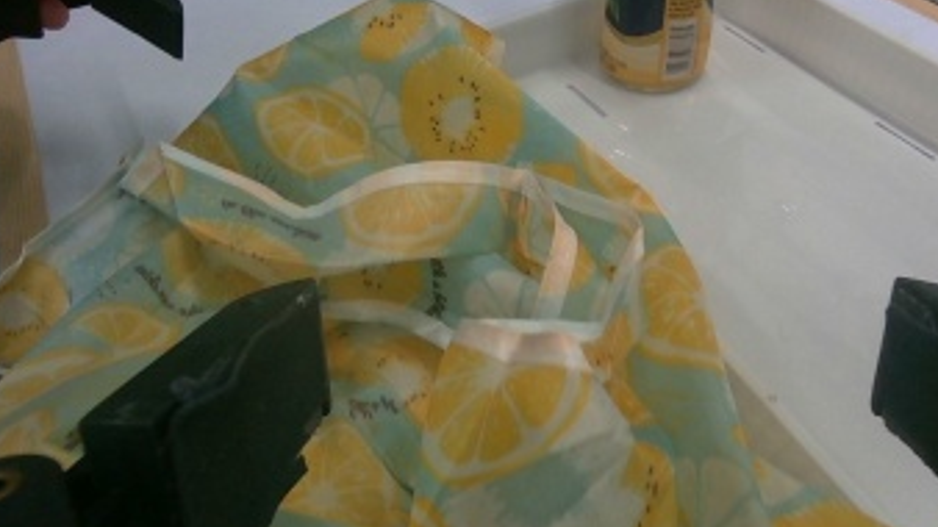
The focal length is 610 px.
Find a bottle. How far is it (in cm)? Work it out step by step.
Pixel: (661, 6)
Opposite edges: (606, 6), (708, 16)
Apparent span = √((708 − 606)² + (16 − 6)²) = 102 px
Real span ≈ 5.2 cm
Distance = focal length × real span / apparent span = 610 × 5.2 / 102 = 31.1 cm
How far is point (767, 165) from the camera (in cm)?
29.7
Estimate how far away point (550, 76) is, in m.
0.344
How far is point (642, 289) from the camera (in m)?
0.169
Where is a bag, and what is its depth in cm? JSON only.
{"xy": [420, 323], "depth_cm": 21.5}
